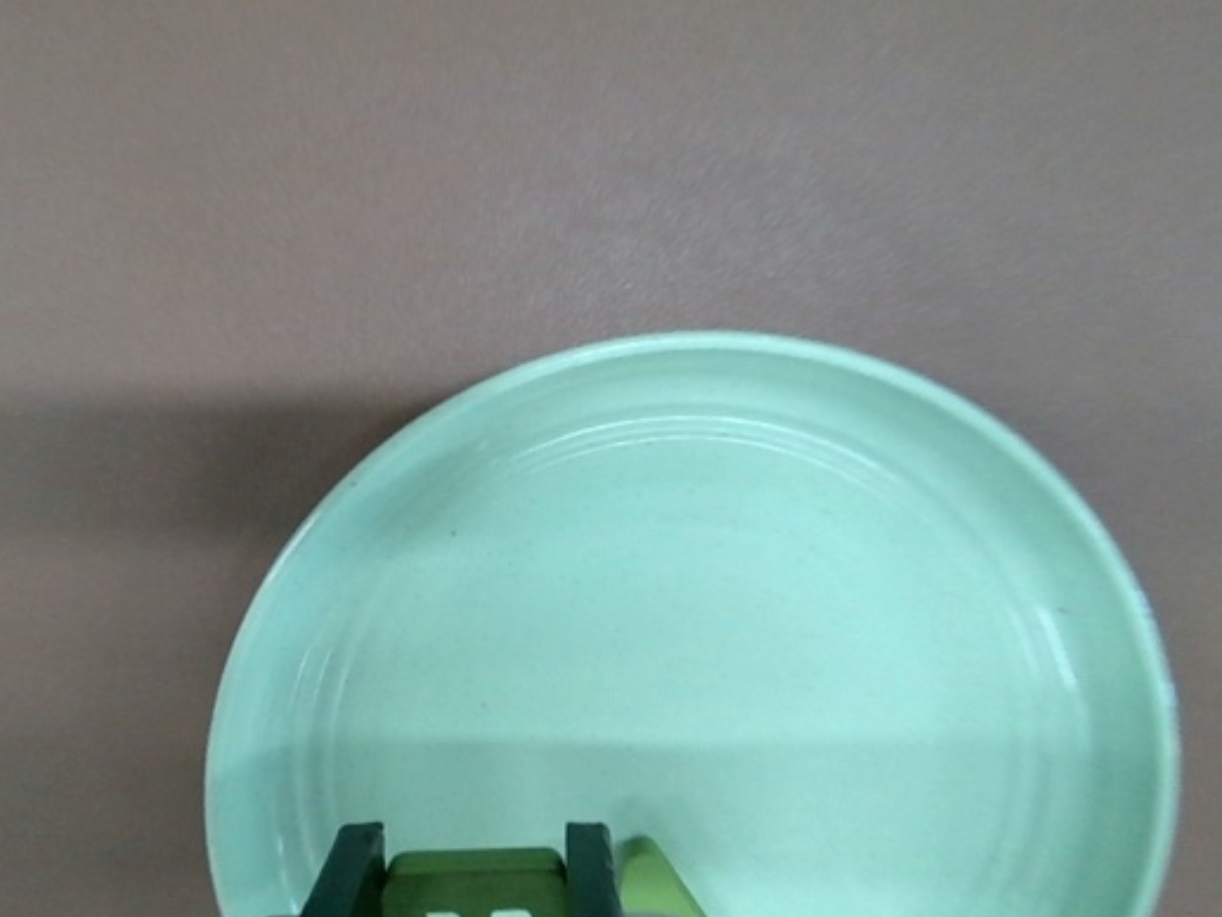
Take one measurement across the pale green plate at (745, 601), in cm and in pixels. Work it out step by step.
Actual size ≈ 18.3 cm
Edge pixels: (265, 581), (1176, 765)
Apparent size = √((1176 − 265)² + (765 − 581)²) = 929 px
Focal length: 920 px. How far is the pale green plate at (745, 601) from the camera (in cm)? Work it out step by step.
Distance from the camera = focal length × actual size ÷ apparent size = 920 × 18.3 ÷ 929 = 18.1 cm
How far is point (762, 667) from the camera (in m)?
0.201
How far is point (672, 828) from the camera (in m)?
0.208
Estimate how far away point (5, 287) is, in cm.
18.6
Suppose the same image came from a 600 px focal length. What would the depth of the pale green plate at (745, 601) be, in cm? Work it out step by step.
Distance from the camera = focal length × actual size ÷ apparent size = 600 × 18.3 ÷ 929 = 11.8 cm
